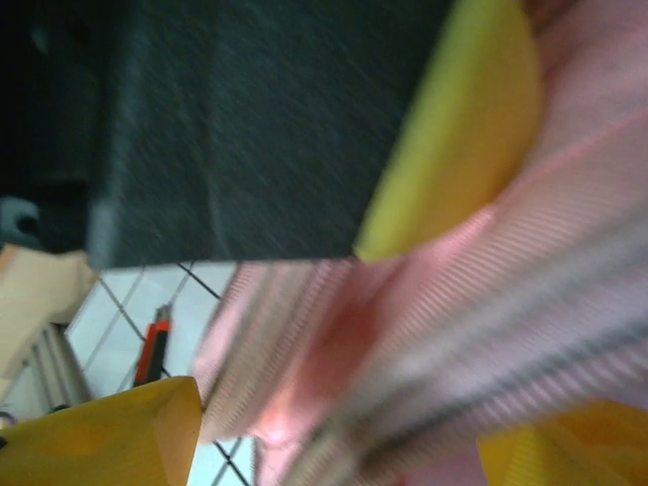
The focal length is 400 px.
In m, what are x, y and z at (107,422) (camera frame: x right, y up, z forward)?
(-0.038, -0.031, 0.070)

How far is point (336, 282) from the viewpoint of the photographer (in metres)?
0.091

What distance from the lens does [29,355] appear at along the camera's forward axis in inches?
25.94

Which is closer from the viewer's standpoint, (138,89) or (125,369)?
(138,89)

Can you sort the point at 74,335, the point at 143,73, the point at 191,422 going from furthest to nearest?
the point at 74,335
the point at 191,422
the point at 143,73

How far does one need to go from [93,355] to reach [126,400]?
0.551 meters

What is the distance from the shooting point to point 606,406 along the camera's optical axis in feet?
0.226

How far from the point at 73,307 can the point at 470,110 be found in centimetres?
78.5

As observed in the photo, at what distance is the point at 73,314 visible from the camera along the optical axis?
2.246 feet

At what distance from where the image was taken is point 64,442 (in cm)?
6.9

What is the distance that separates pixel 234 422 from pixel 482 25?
11.0cm

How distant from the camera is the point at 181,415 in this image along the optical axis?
83 millimetres

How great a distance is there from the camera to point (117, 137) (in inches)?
1.70

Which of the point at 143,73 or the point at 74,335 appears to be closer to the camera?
the point at 143,73

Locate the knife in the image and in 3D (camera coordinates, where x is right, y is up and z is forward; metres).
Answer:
[152,349], at (-0.190, -0.114, 0.441)

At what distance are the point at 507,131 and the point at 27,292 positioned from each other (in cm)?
76.5

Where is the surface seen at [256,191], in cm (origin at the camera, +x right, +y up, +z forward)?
(-0.8, 0.6, 4.7)

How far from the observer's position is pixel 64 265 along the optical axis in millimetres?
649
